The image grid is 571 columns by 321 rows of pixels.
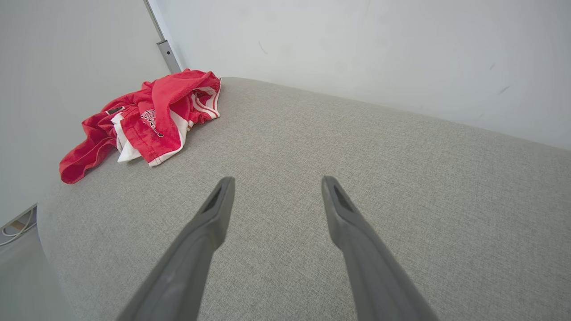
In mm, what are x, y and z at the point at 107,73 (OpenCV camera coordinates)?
(-635, -308, 758)

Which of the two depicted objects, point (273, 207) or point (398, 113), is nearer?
point (273, 207)

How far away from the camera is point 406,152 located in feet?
0.858

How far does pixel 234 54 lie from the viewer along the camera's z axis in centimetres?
71.7

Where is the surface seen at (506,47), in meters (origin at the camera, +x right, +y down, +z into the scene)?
(0.350, -0.178, 0.324)

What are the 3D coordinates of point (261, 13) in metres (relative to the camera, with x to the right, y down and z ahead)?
(-0.061, -0.381, 0.562)

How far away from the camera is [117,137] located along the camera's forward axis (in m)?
0.342

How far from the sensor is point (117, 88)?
0.800 meters

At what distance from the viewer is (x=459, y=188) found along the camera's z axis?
21.5cm

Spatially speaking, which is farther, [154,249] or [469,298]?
[154,249]

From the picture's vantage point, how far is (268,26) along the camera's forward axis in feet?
1.878

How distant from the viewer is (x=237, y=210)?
234 mm

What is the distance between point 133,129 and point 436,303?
1.405ft

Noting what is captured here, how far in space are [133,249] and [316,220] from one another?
201 mm

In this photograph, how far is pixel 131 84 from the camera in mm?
832

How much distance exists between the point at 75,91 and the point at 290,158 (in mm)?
860

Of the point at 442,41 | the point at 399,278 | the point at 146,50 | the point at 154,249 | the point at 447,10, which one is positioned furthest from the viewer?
the point at 146,50

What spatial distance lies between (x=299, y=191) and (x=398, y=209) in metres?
0.099

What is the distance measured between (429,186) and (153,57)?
1022 mm

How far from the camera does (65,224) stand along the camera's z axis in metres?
0.291

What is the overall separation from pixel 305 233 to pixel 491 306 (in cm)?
14.4

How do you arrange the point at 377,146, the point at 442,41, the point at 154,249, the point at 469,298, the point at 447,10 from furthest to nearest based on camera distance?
the point at 442,41
the point at 447,10
the point at 377,146
the point at 154,249
the point at 469,298
